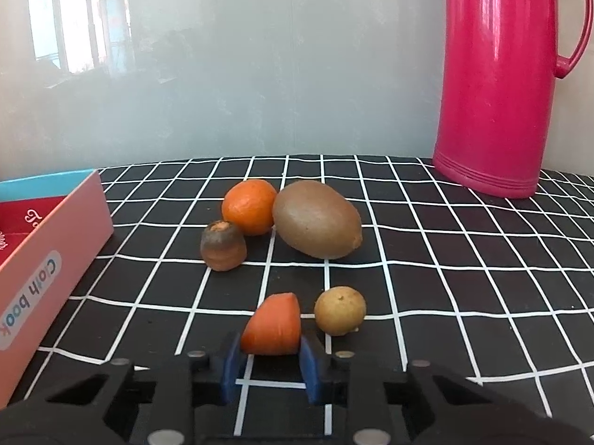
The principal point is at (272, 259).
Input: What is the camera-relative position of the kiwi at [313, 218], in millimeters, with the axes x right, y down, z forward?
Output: 27, -24, 211
